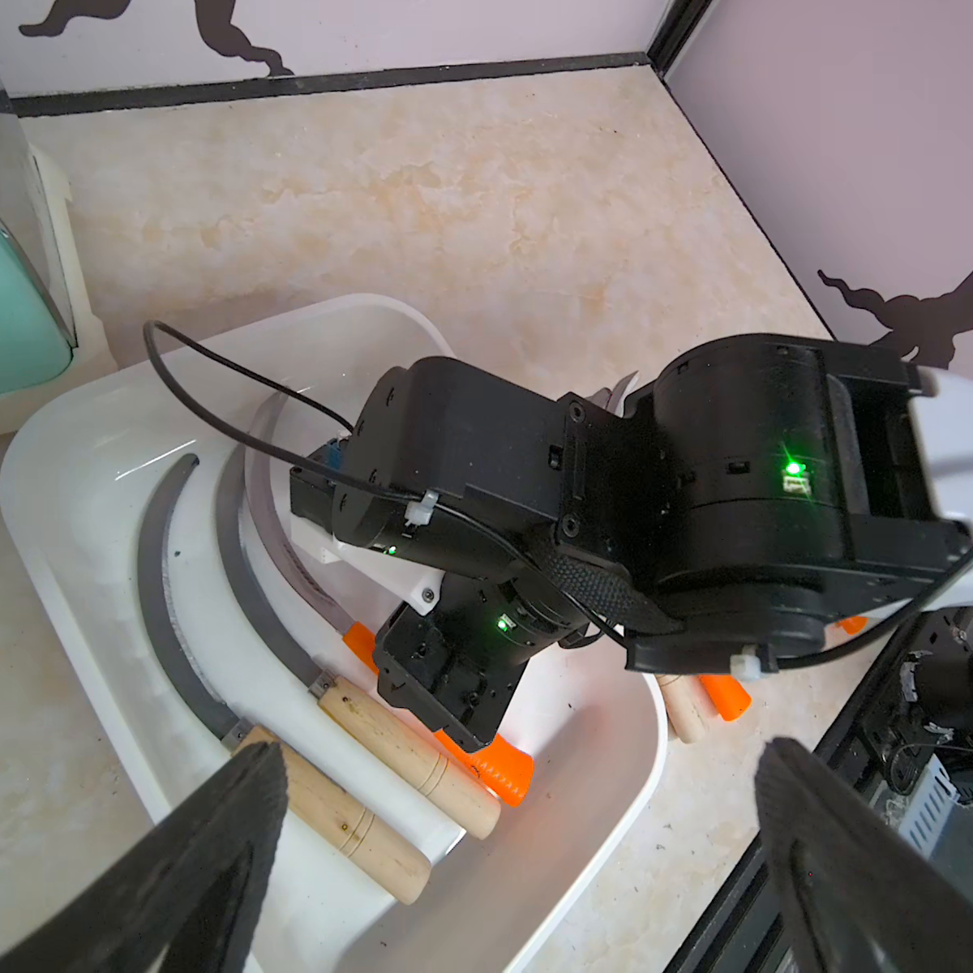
The white tray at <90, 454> is positioned to the gripper's left.
Measured from the fingertips, the orange handle at <501, 765> is 28 cm away.
